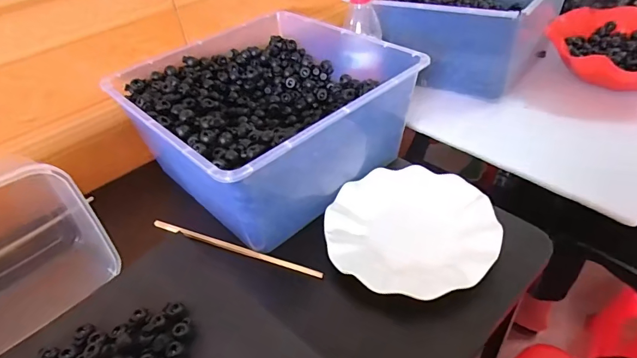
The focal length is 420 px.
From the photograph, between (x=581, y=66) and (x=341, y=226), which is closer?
(x=341, y=226)

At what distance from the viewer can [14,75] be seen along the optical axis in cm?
49.9

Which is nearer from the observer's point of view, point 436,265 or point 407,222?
point 436,265

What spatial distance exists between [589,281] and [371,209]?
1269 mm

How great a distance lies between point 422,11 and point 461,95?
148 millimetres

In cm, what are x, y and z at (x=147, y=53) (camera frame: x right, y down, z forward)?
(-23.5, -17.2, 57.6)

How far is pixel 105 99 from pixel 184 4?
0.172 m

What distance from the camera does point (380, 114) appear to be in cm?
49.4

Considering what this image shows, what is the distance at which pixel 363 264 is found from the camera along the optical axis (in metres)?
0.437

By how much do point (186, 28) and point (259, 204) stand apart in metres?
0.331

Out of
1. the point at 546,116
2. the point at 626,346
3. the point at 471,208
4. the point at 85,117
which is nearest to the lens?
the point at 471,208

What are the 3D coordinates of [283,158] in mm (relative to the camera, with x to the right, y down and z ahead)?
(-34, -19, 399)

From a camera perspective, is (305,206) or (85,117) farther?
(85,117)

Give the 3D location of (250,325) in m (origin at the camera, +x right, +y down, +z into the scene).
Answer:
(-0.064, 0.138, 0.394)

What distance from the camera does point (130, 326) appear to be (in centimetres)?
40.1

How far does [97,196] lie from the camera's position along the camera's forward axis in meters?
0.583

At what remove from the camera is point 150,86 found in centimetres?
53.9

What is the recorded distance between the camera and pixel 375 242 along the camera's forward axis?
0.463 meters

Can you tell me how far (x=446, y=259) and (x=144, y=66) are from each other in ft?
1.495

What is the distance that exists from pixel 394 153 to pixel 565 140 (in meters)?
0.238

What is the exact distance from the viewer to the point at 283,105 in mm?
590

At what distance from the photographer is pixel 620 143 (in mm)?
545

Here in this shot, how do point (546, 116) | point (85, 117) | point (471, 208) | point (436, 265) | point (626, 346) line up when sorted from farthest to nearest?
point (626, 346) → point (546, 116) → point (85, 117) → point (471, 208) → point (436, 265)
